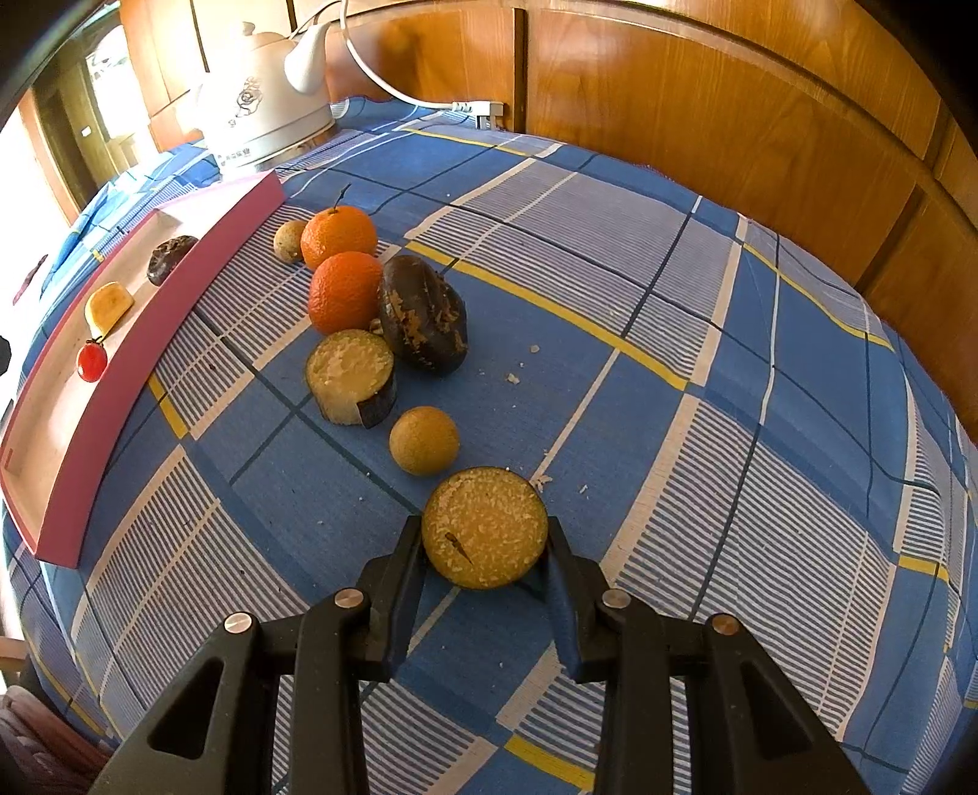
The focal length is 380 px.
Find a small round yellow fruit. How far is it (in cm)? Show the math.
Location: (422, 443)
Edges: (408, 410), (439, 471)
Apparent span = √((439 − 408)² + (471 − 410)²) = 68 px
True span ≈ 2.3 cm
Distance = focal length × true span ÷ apparent span = 380 × 2.3 ÷ 68 = 12.9 cm
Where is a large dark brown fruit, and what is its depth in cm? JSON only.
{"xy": [422, 315], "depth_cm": 12.2}
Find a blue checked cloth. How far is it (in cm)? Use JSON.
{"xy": [725, 432], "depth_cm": 13.8}
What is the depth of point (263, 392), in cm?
14.9
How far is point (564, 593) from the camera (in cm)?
8.3
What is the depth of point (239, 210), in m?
0.18
